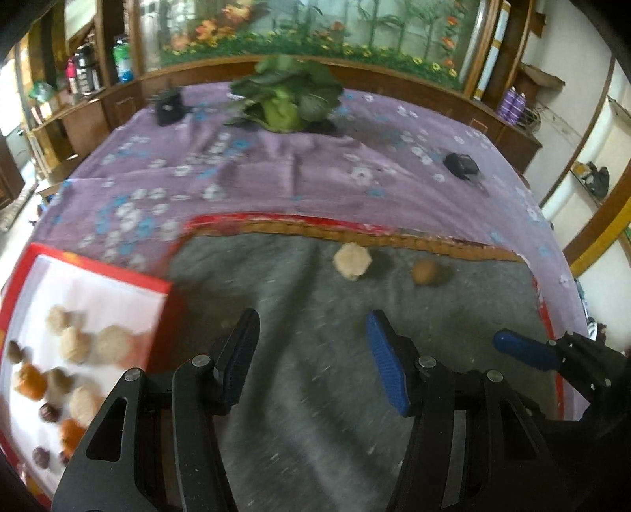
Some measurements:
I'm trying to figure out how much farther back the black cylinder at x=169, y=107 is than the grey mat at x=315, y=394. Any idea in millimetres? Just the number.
173
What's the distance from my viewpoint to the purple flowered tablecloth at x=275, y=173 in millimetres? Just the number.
256
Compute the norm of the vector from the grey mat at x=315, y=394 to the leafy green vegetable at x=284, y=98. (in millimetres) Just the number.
324
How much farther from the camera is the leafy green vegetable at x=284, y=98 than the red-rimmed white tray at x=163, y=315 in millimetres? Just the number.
142
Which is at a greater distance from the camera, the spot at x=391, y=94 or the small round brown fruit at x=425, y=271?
spot at x=391, y=94
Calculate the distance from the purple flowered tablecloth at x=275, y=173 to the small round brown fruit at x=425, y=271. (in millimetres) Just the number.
184
